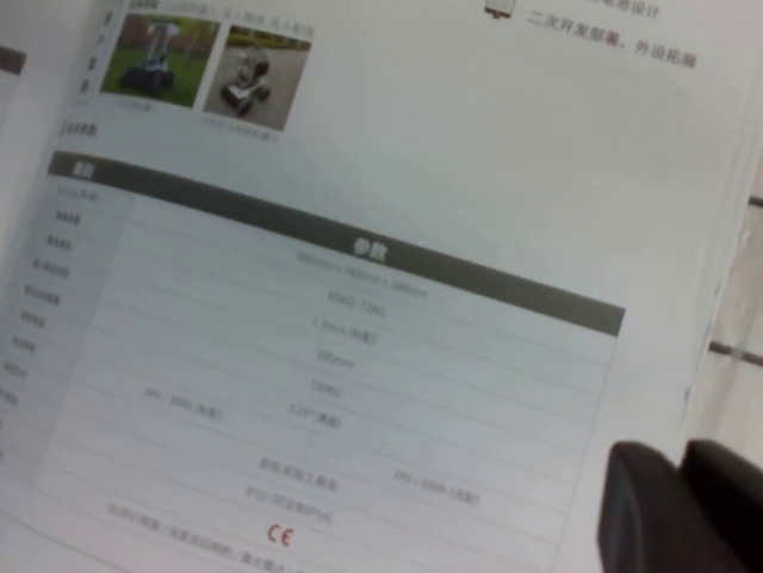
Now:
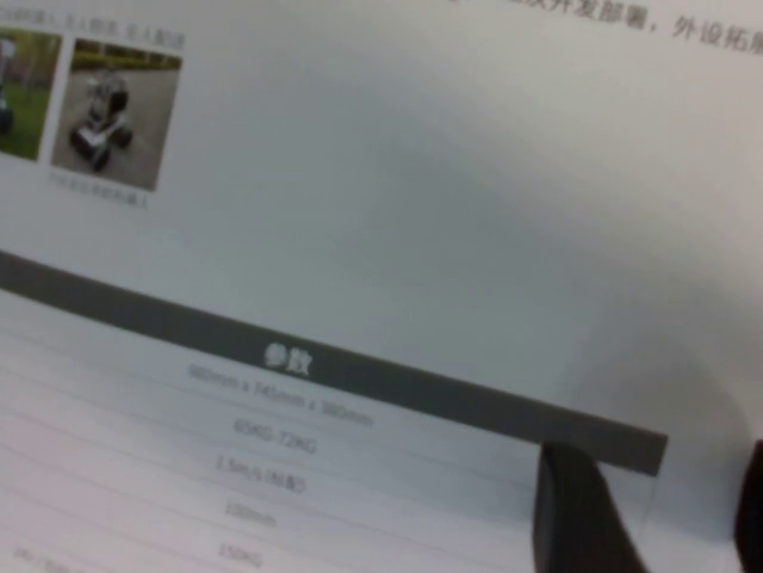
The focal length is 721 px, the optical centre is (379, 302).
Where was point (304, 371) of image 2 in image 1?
[381, 258]
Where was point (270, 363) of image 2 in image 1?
[357, 252]
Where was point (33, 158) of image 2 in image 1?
[190, 105]
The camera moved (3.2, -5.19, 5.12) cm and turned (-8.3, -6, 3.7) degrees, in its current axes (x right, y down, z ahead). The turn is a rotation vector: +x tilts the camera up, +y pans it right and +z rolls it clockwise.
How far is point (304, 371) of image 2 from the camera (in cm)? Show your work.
In image 1: (381, 258)
Lens distortion: small
Without the rotation = (381, 258) rotated by (8.3, 6, -3.7) degrees = (451, 148)
Shift in y = 148 - 371 = -223 px
Pixels from centre = 148 - 302 = -154 px
Depth = (focal length * move down - pixels from centre * move ahead) / shift = (721 * (-5.19) - (-154) * 5.12) / (-223) = (-3741.99 - (-788.48)) / (-223) = -2953.51 / (-223) = 13.2 cm
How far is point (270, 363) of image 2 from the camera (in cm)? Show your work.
In image 1: (357, 252)
Lens distortion: small
Without the rotation = (357, 252) rotated by (8.3, 6, -3.7) degrees = (426, 144)
Shift in y = 144 - 363 = -219 px
Pixels from centre = 144 - 302 = -158 px
Depth = (focal length * move down - pixels from centre * move ahead) / shift = (721 * (-5.19) - (-158) * 5.12) / (-219) = (-3741.99 - (-808.96)) / (-219) = -2933.03 / (-219) = 13.4 cm
